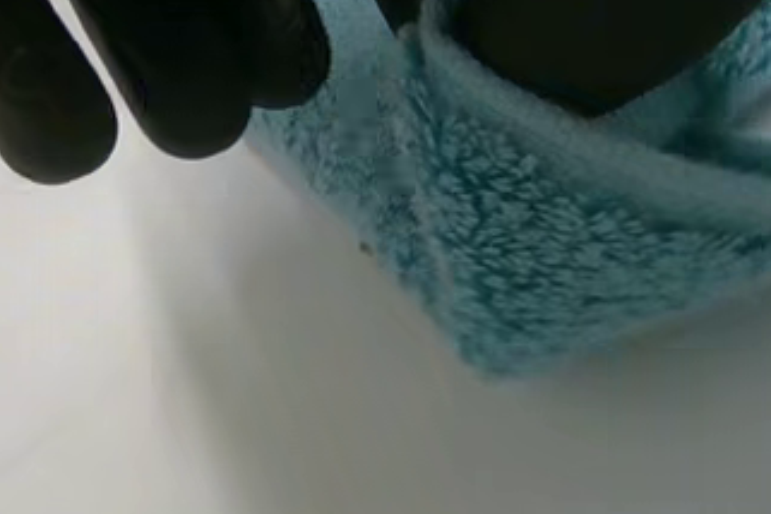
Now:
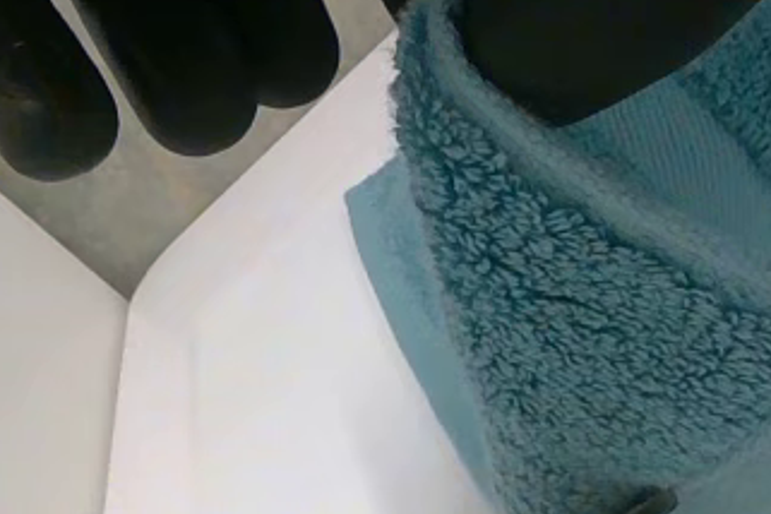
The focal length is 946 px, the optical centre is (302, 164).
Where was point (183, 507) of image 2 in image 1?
out of view
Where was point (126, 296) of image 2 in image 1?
out of view
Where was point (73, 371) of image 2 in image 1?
out of view
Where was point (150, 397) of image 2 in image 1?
out of view
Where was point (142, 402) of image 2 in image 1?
out of view
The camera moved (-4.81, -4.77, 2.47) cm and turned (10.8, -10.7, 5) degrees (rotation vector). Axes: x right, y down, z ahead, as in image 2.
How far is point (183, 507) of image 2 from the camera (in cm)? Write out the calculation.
Match in image 1: out of view, so can't triangulate
Depth ≈ 39.0 cm
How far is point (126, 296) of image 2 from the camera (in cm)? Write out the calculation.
Match in image 1: out of view, so can't triangulate
Depth ≈ 69.7 cm
